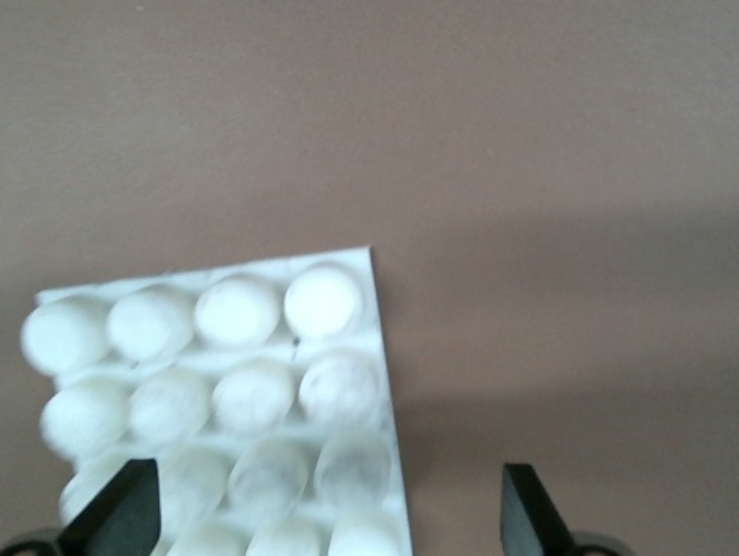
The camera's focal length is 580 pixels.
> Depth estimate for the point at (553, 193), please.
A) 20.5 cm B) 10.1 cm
A
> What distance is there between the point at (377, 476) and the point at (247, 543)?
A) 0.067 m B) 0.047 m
A
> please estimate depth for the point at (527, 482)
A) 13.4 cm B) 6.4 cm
A
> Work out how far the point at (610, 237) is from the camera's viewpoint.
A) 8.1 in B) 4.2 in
A
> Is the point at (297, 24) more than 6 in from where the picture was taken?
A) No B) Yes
B
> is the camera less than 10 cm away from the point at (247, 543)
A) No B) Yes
A
